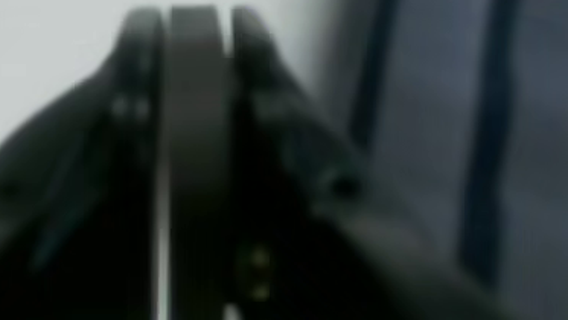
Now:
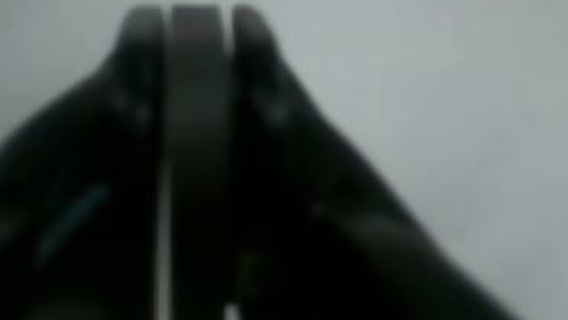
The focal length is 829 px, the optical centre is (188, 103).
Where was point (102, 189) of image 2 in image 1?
on the gripper
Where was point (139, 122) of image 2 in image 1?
on the gripper
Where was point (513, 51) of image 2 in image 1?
out of view
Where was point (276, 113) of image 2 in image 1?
on the gripper
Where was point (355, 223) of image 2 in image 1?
on the gripper
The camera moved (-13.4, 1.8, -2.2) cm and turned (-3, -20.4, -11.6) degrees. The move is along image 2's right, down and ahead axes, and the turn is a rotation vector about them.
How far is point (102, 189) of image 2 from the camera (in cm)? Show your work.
Same point in image 1: it moves with the camera, so can't triangulate
Estimated depth ~ 9.0 cm
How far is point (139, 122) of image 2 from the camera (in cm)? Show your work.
Same point in image 1: it moves with the camera, so can't triangulate
Estimated depth ~ 9.6 cm
